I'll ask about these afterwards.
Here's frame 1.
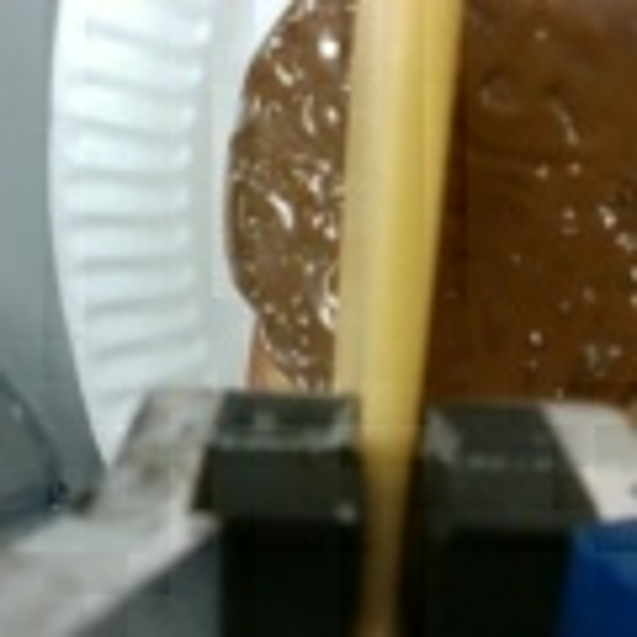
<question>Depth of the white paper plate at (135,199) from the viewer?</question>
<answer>6.2 in</answer>
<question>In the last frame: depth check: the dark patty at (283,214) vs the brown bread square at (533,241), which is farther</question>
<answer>the dark patty</answer>
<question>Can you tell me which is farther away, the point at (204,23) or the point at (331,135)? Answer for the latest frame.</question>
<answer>the point at (204,23)</answer>
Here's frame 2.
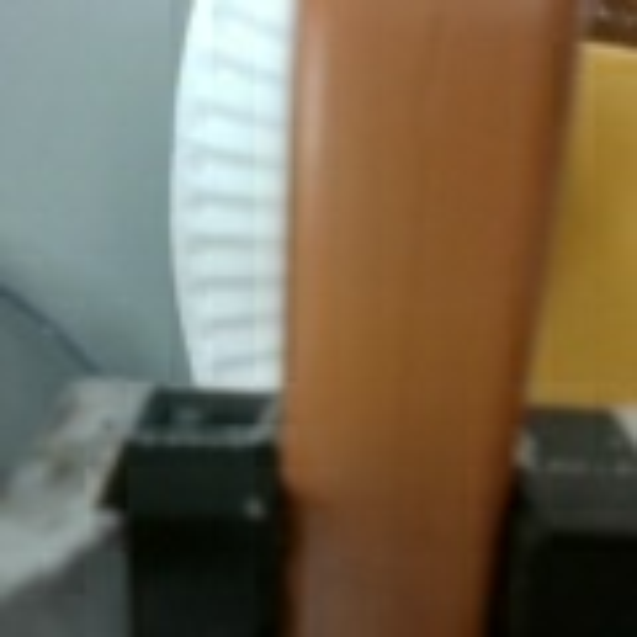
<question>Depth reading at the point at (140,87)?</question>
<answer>7.9 in</answer>
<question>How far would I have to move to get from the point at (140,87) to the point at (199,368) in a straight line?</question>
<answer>2.9 in</answer>
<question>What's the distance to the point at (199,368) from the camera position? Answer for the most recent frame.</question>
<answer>7.0 in</answer>
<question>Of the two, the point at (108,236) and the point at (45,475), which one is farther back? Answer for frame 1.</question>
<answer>the point at (45,475)</answer>
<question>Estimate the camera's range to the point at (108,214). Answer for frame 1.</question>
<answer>6.2 in</answer>
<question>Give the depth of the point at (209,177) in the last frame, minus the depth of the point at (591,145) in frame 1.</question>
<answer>2.5 in</answer>
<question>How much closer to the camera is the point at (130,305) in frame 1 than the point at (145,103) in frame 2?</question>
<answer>1.5 in</answer>
